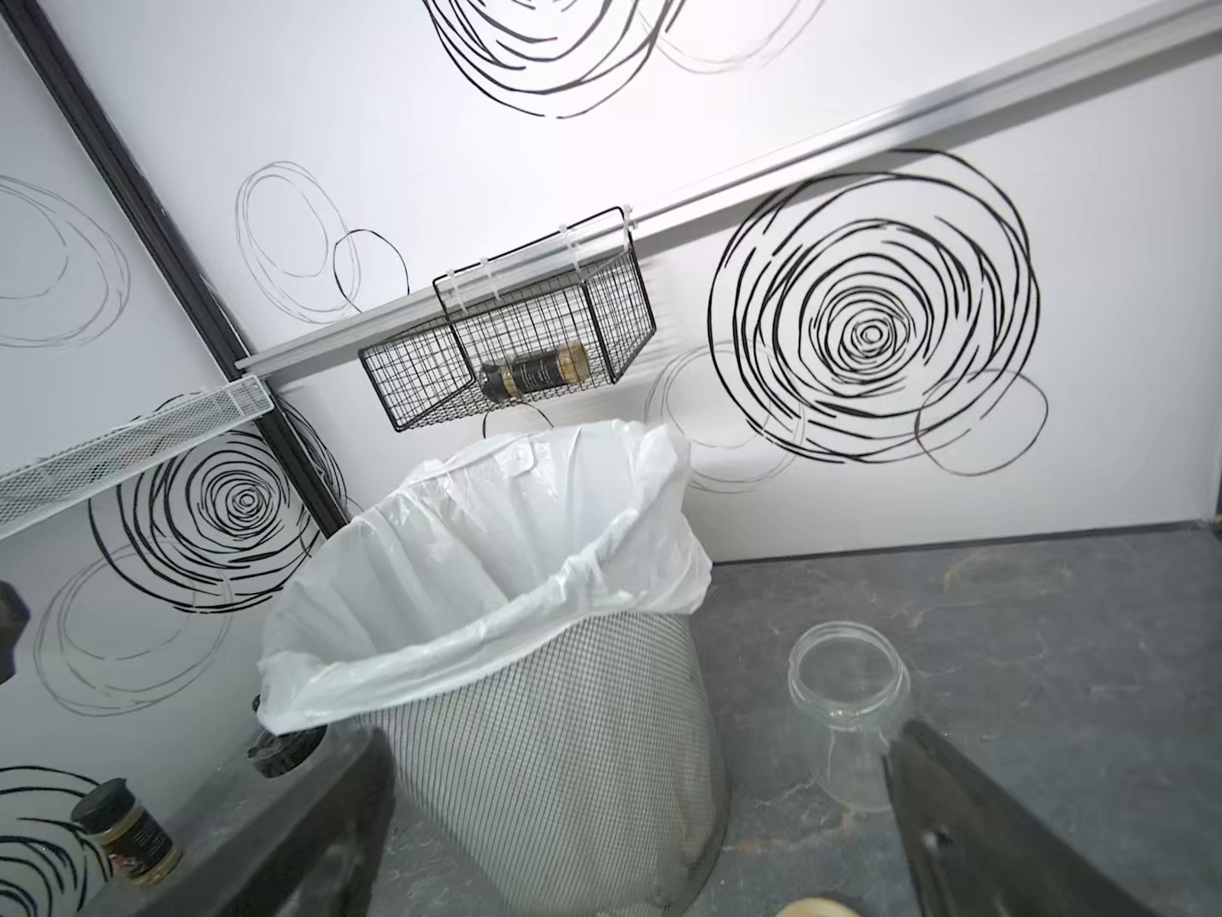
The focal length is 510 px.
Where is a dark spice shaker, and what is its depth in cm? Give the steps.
Position in the image: (120, 826)
Endpoints: (91, 791), (162, 878)
Apparent size = √((162 − 91)² + (878 − 791)²) = 112 px
True size ≈ 11.3 cm
Depth = focal length × true size ÷ apparent size = 510 × 11.3 ÷ 112 = 51.5 cm
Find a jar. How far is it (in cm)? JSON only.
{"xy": [848, 673], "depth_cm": 40.0}
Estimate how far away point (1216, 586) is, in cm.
44.3
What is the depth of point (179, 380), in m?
0.740
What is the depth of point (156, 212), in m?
0.725
